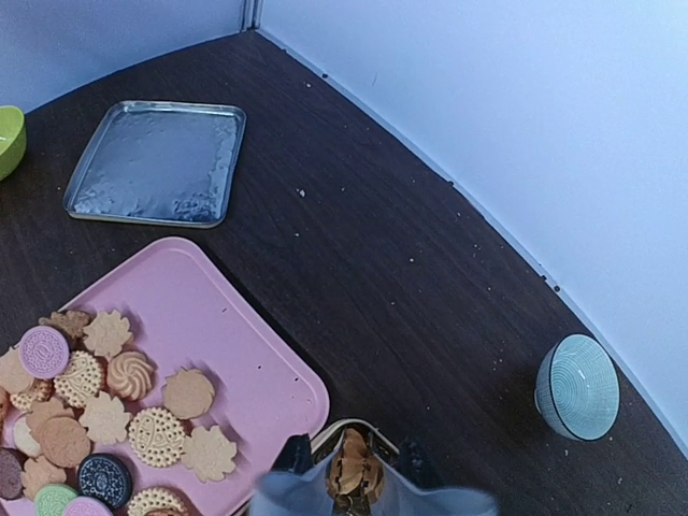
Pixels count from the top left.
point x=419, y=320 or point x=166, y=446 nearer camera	point x=166, y=446
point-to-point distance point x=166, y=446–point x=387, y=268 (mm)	264
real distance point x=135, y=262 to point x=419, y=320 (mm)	275
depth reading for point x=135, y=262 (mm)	295
